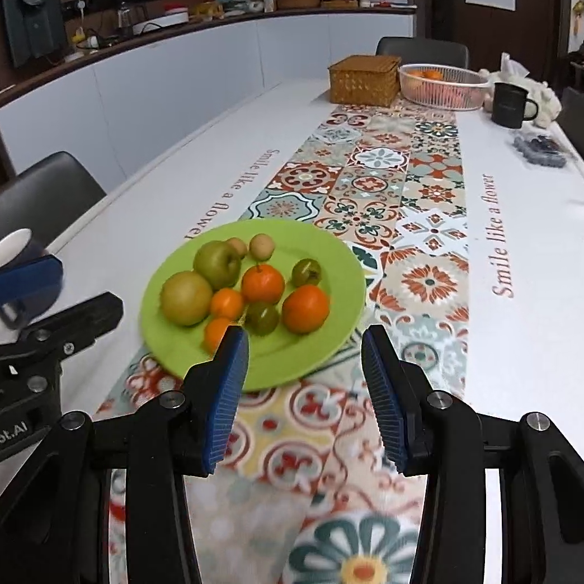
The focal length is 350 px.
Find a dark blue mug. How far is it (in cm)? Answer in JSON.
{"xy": [18, 246], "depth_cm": 32.5}
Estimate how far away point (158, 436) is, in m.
0.07
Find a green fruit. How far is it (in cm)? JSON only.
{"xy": [186, 295], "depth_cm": 28.9}
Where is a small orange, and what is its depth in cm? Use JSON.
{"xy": [304, 310], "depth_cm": 27.7}
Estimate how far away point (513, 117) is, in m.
0.66
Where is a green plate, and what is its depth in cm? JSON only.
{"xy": [282, 355], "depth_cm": 27.0}
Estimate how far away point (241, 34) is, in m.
1.61
